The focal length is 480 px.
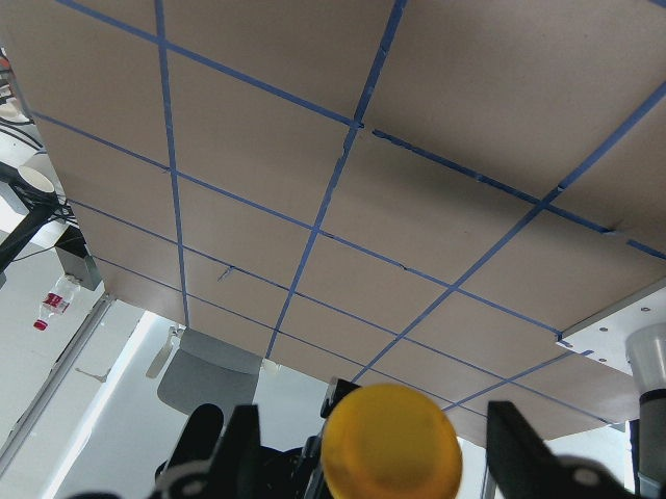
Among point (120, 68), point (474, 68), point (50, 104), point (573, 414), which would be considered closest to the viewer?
point (474, 68)

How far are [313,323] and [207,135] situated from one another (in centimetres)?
53.3

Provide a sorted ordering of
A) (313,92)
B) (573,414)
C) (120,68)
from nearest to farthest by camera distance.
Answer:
1. (313,92)
2. (120,68)
3. (573,414)

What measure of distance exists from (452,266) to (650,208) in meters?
0.28

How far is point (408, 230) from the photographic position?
0.69 meters

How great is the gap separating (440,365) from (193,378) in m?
1.31

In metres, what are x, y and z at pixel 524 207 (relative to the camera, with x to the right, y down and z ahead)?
(0.229, -0.051, 0.585)

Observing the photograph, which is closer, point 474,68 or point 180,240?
point 474,68

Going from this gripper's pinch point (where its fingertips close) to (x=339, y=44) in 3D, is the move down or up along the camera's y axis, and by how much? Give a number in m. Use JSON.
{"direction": "up", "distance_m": 0.262}

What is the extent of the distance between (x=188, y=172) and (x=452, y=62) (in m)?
0.44

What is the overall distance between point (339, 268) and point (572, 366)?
0.45m

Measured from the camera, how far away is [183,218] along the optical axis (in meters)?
0.87

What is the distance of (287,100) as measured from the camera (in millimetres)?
564

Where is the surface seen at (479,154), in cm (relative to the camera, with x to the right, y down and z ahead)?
(16.1, -10.6, 54.1)

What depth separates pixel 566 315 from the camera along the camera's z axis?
0.74 m

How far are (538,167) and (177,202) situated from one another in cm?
57.6

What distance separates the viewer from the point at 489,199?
592 mm

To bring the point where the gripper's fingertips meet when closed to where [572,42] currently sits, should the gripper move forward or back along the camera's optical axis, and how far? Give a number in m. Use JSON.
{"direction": "forward", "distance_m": 0.250}

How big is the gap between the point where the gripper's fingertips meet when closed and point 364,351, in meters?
0.97

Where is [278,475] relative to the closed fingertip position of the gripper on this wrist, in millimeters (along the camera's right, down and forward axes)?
(-44, 72, 116)

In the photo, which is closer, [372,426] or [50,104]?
[372,426]

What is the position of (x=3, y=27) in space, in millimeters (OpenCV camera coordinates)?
(-421, -283, 609)

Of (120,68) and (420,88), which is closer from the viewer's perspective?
(420,88)

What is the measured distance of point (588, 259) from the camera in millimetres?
626

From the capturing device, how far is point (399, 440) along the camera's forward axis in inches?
5.11

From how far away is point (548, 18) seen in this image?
0.40m

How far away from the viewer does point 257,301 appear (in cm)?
106.8
